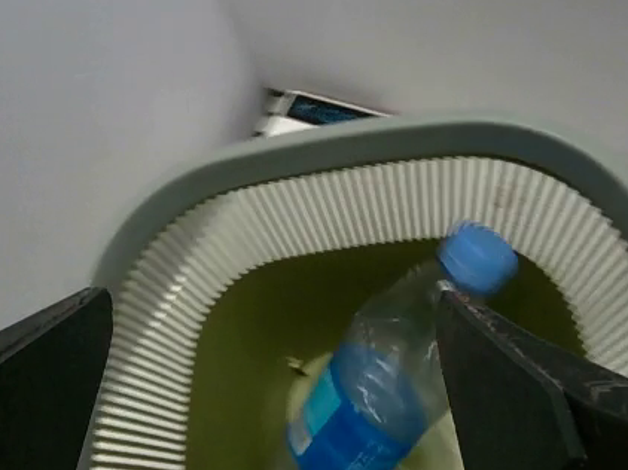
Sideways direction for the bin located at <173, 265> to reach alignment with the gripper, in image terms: right.
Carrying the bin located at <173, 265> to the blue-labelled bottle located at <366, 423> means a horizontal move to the right in the frame.
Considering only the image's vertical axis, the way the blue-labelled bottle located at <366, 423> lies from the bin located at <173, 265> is down.
